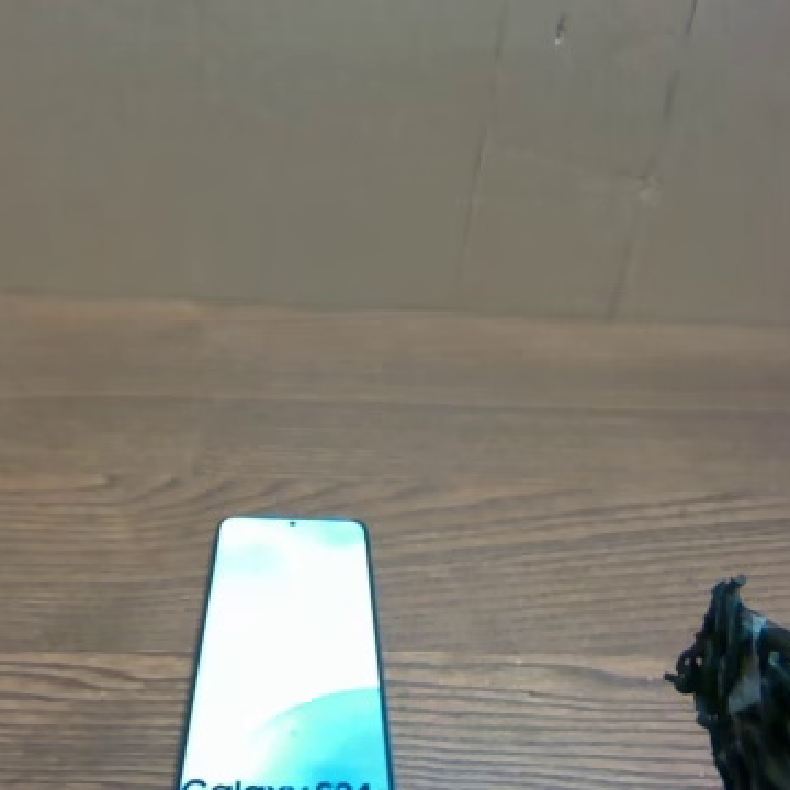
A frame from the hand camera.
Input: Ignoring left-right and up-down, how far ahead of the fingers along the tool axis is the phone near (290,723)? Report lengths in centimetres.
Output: 11.1
